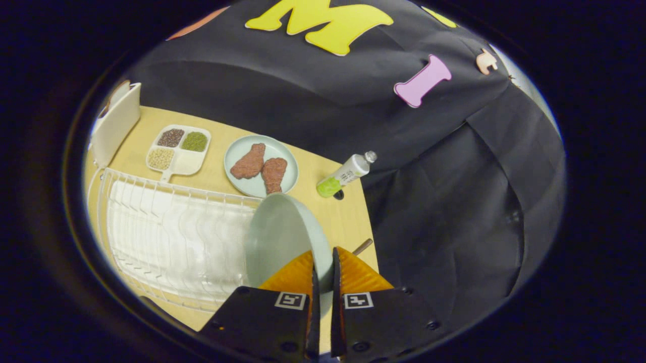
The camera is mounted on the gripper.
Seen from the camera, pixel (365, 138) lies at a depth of six hundred sixty-six millimetres.
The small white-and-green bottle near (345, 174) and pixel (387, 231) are six hundred sixty-five millimetres apart.
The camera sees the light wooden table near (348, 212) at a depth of five hundred fifty-one millimetres.
